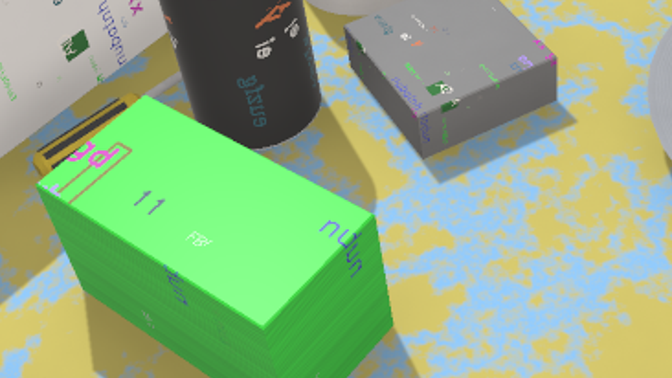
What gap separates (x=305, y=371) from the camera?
0.458 m

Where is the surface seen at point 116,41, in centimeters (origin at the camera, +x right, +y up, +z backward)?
(-11.9, 8.0, -63.3)

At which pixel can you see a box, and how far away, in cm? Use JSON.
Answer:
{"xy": [450, 65], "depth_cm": 56.5}

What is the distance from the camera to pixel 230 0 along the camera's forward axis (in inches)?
20.18

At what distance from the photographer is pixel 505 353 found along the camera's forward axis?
486 mm

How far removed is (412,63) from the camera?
570 mm

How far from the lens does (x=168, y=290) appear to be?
0.461 meters

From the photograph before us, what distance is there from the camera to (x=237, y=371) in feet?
1.535

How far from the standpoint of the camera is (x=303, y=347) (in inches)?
17.67

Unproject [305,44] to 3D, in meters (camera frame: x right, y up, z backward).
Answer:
(-0.015, 0.069, -0.562)

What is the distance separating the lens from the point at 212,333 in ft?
1.506
